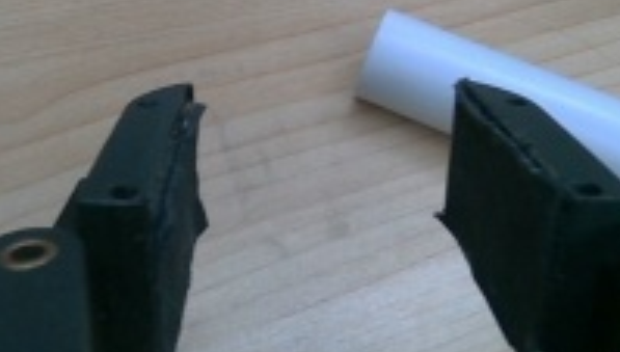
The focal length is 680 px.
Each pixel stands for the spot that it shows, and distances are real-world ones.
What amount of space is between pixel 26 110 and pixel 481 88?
0.410ft

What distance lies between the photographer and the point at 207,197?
6.75 inches

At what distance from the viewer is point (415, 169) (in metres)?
0.185

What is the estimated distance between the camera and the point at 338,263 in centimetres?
16.9

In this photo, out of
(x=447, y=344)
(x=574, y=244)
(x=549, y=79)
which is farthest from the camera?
(x=549, y=79)

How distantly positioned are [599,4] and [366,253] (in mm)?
123

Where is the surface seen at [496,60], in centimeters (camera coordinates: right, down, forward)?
(4.9, -3.1, 18.2)

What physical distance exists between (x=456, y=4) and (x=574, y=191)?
0.152 m

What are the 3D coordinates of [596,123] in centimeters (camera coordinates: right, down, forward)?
(7.4, -1.4, 18.1)

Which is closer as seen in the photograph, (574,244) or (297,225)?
(574,244)

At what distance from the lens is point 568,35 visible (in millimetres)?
217

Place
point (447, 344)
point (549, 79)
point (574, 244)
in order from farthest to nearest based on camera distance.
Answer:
point (549, 79), point (447, 344), point (574, 244)

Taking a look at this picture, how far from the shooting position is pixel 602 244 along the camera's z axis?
0.076 metres

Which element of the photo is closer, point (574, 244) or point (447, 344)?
point (574, 244)

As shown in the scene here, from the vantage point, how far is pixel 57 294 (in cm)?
6.3

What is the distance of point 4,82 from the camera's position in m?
0.177

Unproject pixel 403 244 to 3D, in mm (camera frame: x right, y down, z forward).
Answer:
(23, 17, 175)

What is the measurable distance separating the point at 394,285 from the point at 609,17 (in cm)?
12.2

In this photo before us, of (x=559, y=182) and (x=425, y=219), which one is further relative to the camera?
(x=425, y=219)

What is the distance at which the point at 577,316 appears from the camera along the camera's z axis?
0.080 meters

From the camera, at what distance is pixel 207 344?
0.510 ft

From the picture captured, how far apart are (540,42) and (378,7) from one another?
52mm

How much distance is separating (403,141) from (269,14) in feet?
0.185
